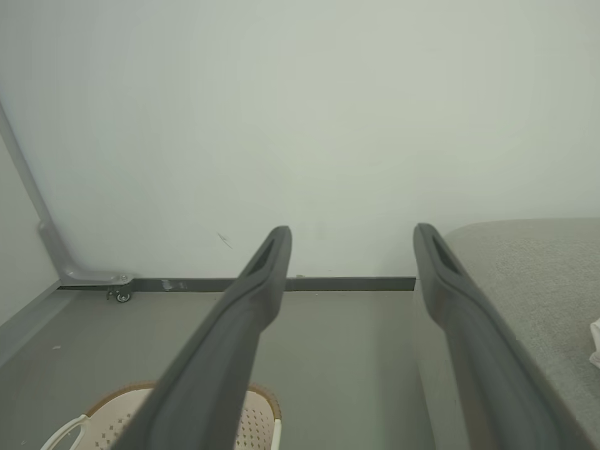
**Question:** How far away does the spot at pixel (x=162, y=155) sit from the point where this was shot? Tell me briefly.
**Answer:** Estimated at 0.828 m.

**Question:** How far away does the spot at pixel (x=574, y=35) sit from the point where this was shot? Tell me briefly.
**Answer:** Estimated at 0.544 m.

**Question:** How far away does the spot at pixel (x=113, y=174) sit from the point where this was shot? Tell me briefly.
**Answer:** Estimated at 0.875 m.

**Question:** How far away does the spot at pixel (x=32, y=208) sit from the point where this was shot? Tell me briefly.
**Answer:** Estimated at 0.929 m.

**Question:** How far away does the spot at pixel (x=170, y=124) sit from the point where this was shot? Tell me briefly.
**Answer:** Estimated at 0.789 m.

**Question:** How far away does the spot at pixel (x=470, y=348) sit from the point where this was shot? Tell me briefly.
**Answer:** Estimated at 0.064 m.

**Question:** Could you estimate how far the spot at pixel (x=205, y=163) is from the camera? Tell me briefly.
**Answer:** About 0.819 m.

**Question:** What's the 3D distance the spot at pixel (x=205, y=163) to the spot at pixel (x=113, y=174)? Answer in a sentence.
**Answer:** It comes to 0.258 m.

